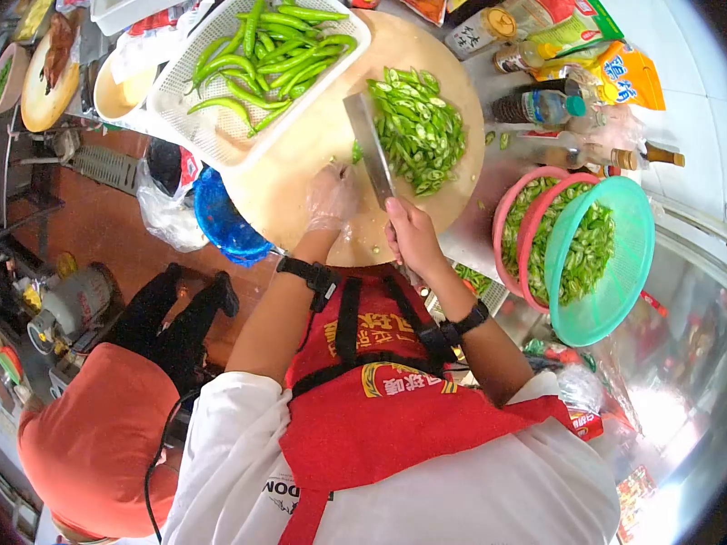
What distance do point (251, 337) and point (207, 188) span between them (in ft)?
2.656

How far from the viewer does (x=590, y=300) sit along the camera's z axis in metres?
0.410

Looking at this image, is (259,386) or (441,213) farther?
(441,213)

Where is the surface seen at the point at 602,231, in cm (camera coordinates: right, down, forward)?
(42.9, -6.9, 36.0)

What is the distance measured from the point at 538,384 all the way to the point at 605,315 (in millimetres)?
259

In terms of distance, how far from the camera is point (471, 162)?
1.509 feet

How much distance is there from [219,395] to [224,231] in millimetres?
840

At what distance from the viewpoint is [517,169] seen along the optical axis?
1.701 feet

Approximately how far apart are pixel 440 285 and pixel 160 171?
1.113 metres

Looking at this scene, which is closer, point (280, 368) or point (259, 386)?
point (259, 386)

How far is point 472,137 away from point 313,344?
0.458m

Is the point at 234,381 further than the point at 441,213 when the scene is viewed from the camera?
No

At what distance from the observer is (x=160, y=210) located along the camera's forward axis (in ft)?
3.107

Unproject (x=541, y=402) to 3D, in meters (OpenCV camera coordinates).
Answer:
(0.202, 0.147, 0.244)

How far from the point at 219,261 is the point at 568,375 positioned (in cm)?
165.6

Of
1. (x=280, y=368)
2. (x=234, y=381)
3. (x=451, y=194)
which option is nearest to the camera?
(x=234, y=381)

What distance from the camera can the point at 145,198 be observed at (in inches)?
35.16

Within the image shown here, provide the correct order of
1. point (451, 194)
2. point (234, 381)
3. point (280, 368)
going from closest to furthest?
1. point (234, 381)
2. point (280, 368)
3. point (451, 194)

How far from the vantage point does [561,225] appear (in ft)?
1.064

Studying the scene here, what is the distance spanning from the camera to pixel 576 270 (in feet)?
1.256

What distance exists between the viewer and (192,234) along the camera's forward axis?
1153mm

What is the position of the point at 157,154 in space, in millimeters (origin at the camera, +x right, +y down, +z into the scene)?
(-829, -476, 834)

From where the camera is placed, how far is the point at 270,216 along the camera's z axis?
1.494ft
